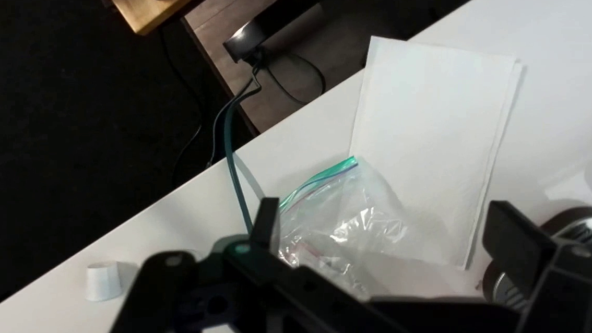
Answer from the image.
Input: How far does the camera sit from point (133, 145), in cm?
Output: 143.2 cm
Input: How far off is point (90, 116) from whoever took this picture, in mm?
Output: 1429 mm
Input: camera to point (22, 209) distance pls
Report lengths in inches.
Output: 60.0 in
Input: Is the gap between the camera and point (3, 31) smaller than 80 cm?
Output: no
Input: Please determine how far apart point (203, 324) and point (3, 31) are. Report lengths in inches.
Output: 67.3 in
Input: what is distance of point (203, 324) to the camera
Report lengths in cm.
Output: 11.5 cm
